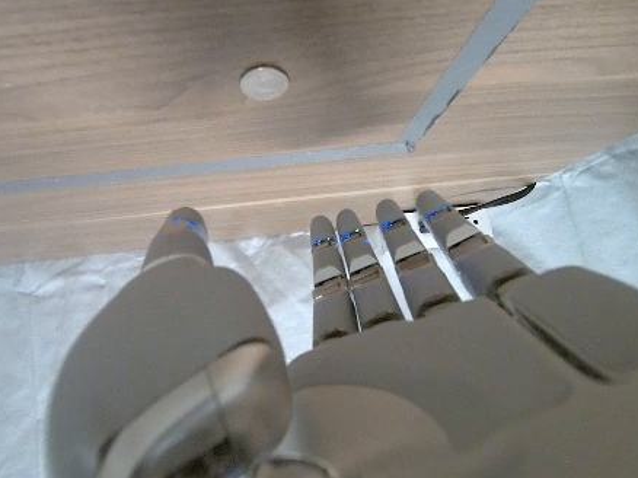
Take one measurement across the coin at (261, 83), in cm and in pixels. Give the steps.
True size ≈ 2.4 cm
Endpoints: (239, 83), (289, 83)
Apparent size = 289 − 239 = 50 px
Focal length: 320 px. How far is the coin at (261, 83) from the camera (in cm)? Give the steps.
Depth = focal length × true size ÷ apparent size = 320 × 2.4 ÷ 50 = 15.4 cm
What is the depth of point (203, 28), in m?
0.126
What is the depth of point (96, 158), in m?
0.212
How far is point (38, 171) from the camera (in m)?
0.220
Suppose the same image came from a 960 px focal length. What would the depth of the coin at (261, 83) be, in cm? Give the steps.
Depth = focal length × true size ÷ apparent size = 960 × 2.4 ÷ 50 = 46.1 cm
